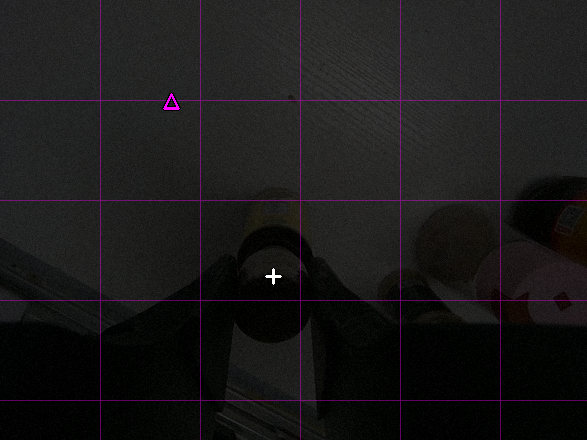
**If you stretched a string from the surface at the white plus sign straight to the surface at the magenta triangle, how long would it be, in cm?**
about 18.0 cm

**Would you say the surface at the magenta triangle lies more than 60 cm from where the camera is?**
nope

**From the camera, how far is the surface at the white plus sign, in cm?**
about 12.7 cm

